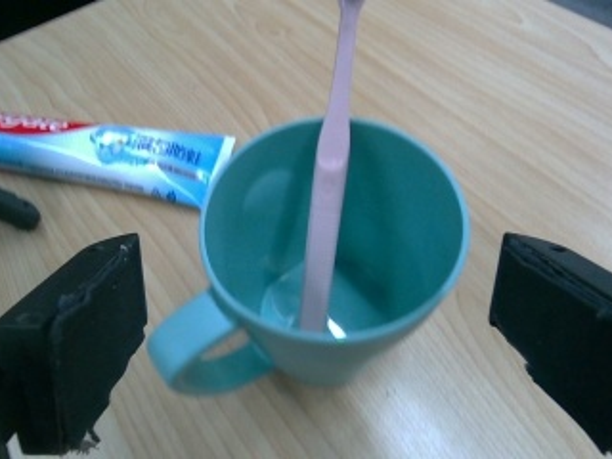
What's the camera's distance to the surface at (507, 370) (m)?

0.206 meters

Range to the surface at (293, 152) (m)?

0.167 meters

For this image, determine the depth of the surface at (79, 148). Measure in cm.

25.7 centimeters

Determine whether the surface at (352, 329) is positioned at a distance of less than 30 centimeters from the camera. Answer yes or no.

yes

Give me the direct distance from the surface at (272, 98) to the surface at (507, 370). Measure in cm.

23.3 centimeters

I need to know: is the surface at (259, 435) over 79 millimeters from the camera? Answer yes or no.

yes

